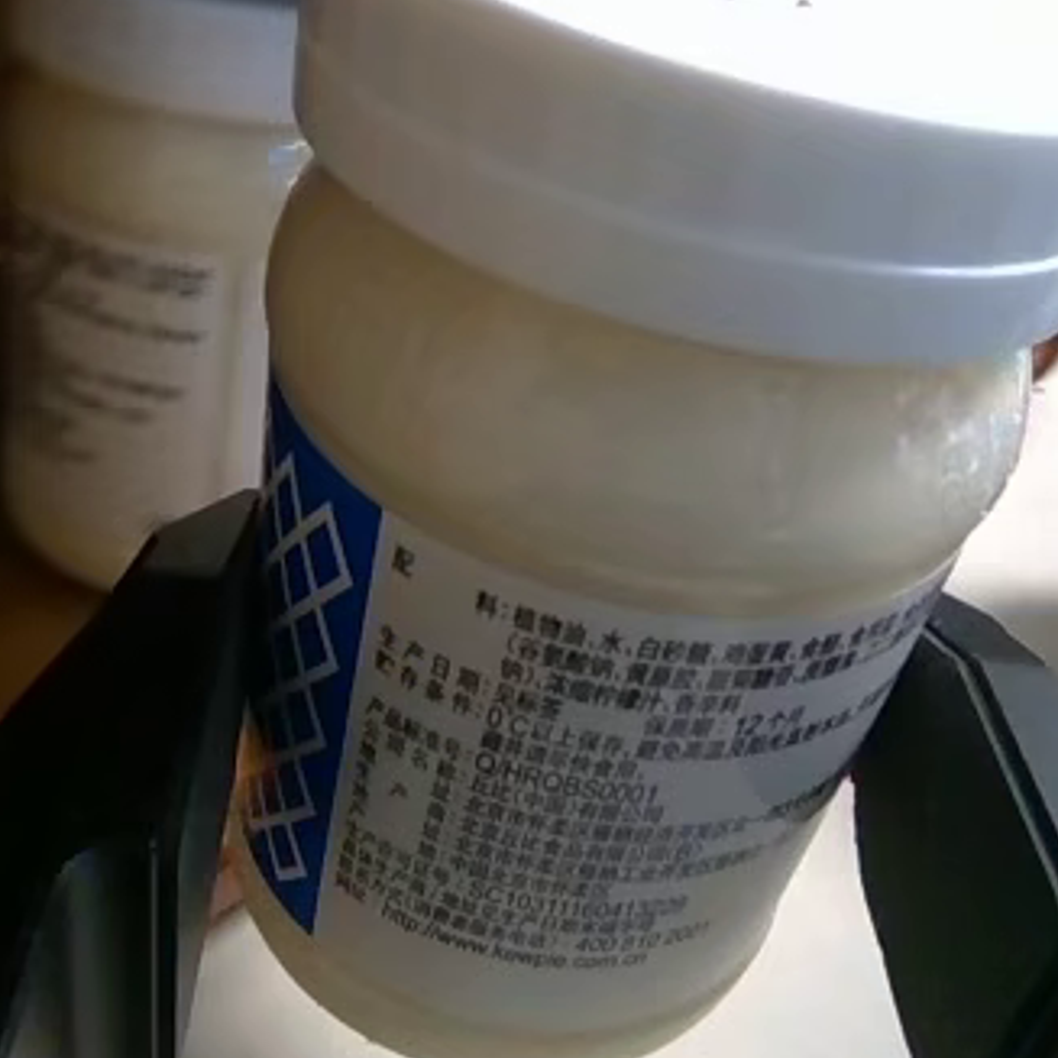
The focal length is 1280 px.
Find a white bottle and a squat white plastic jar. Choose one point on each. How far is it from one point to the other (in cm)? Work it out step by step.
White bottle: pixel (156, 150), depth ≈ 15.2 cm
Squat white plastic jar: pixel (703, 202), depth ≈ 6.0 cm
Gap in the image plane ≈ 5.5 cm
Depth gap = 15.2 - 6.0 = 9.2 cm
Distance = √(gap in the image plane² + depth gap²) = √(5.5² + 9.2²) = 10.7 cm
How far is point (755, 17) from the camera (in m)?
0.07
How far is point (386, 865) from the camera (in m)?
0.09
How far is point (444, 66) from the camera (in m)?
0.06
